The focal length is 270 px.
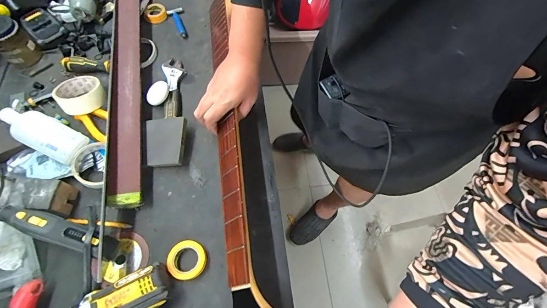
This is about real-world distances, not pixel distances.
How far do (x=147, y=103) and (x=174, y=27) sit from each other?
23.8 centimetres

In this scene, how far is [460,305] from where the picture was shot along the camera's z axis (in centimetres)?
27.9

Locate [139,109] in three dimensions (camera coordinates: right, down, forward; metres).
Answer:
(-0.270, -0.090, 0.549)

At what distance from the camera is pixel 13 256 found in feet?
1.471

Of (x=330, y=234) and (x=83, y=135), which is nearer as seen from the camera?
(x=83, y=135)

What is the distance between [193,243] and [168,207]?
0.089 meters

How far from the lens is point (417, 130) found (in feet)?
1.519

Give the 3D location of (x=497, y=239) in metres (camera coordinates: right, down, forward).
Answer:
(0.227, 0.087, 0.277)

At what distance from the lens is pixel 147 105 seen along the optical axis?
581 millimetres

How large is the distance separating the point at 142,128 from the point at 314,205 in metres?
0.882

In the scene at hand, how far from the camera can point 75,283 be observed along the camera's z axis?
438 mm

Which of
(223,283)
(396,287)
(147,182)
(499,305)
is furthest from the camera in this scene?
(396,287)

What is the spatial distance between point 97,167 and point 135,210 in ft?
0.402

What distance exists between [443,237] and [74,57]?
0.771m

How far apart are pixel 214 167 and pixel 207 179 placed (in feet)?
0.097

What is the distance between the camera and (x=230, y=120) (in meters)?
0.503

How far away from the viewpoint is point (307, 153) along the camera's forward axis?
1370 millimetres

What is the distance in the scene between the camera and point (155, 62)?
645 mm

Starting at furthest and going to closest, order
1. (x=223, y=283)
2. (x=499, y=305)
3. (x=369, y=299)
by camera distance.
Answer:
(x=369, y=299)
(x=223, y=283)
(x=499, y=305)

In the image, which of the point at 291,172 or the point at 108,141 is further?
the point at 291,172

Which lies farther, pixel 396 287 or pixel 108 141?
pixel 396 287

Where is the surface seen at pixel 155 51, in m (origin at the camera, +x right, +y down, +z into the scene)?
(-0.283, -0.246, 0.658)

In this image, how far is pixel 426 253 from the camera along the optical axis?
0.329m
